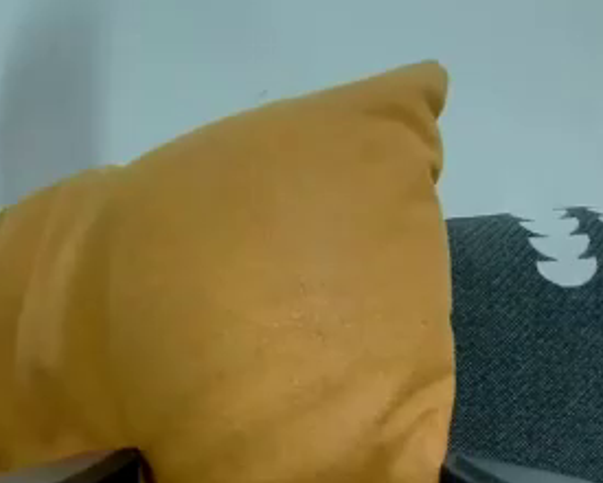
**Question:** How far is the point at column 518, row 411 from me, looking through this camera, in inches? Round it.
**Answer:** 7 in or so.

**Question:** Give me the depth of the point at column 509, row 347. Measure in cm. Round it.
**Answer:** The camera is 19 cm from the point at column 509, row 347.

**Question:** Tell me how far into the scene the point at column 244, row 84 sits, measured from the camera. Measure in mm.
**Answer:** The camera is 277 mm from the point at column 244, row 84.

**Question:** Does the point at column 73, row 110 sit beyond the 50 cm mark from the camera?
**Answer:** No.

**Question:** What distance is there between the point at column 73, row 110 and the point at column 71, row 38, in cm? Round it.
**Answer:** Approximately 9 cm.

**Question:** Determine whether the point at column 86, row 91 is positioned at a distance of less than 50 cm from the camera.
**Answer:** Yes.

